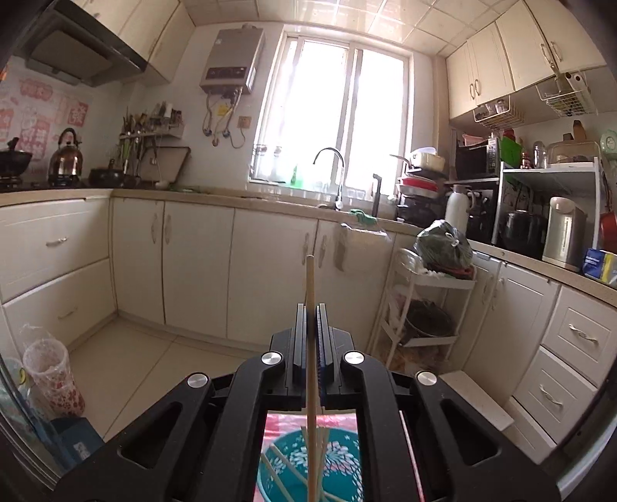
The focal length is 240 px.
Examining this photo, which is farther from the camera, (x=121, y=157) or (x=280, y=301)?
(x=121, y=157)

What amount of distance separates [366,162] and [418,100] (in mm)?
697

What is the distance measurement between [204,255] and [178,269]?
16.7 centimetres

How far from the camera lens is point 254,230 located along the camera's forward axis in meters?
1.018

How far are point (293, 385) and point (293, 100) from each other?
1805 millimetres

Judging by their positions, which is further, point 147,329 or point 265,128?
point 265,128

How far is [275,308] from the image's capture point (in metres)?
1.094

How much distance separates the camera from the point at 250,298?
3.542 feet

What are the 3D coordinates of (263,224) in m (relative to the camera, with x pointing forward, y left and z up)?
(1.015, 0.189, 0.115)

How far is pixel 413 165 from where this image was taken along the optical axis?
1355 millimetres

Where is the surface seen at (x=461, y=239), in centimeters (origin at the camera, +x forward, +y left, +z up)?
(82.0, -63.0, 4.9)

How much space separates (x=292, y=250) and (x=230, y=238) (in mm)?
284

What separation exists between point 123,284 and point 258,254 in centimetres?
83.4

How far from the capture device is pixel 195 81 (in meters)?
1.289

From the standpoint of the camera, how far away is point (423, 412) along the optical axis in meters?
0.053

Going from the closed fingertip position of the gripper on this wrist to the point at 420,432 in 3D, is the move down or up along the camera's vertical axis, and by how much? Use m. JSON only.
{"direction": "down", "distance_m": 0.020}

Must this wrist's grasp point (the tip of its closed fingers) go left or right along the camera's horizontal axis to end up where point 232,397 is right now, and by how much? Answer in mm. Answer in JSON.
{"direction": "left", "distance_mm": 22}

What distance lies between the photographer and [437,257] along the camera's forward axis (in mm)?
829

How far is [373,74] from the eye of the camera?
1.464 m

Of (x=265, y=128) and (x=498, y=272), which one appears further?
(x=265, y=128)

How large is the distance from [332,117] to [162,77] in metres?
1.343

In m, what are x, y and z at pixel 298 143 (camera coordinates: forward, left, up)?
(1.523, 0.057, 0.742)

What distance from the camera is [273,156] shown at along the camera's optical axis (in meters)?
1.522

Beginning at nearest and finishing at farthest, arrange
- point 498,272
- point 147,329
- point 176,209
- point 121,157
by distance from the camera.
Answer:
point 498,272, point 176,209, point 147,329, point 121,157

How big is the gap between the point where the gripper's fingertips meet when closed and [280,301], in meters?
0.985

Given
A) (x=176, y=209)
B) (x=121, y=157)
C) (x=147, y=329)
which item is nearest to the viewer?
(x=176, y=209)

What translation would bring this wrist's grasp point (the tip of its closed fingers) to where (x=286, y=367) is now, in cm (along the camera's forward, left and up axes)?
(-5.3, 0.7, -0.6)
